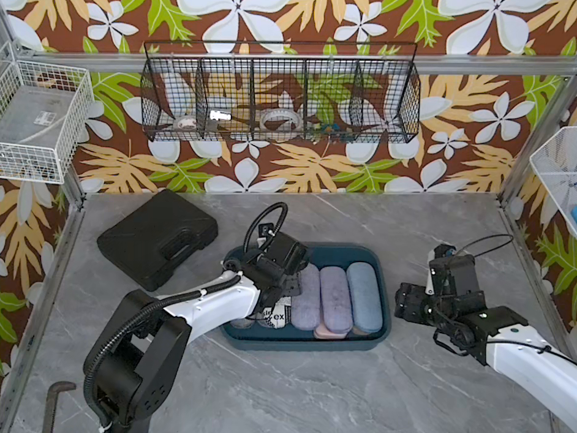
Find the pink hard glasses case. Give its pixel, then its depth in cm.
(322, 332), 93.5 cm
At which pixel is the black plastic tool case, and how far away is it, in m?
(157, 235), 1.070 m
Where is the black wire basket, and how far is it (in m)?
(201, 90), 0.978 m
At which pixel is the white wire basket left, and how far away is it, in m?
(24, 120), 0.864 m
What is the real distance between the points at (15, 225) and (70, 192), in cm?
26.8
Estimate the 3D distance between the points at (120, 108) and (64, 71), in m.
0.15
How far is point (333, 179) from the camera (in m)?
1.23
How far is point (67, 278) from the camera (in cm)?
106.8
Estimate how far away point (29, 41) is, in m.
0.92
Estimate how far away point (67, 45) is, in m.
0.93
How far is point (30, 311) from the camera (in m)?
1.05
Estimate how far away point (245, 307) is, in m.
0.67
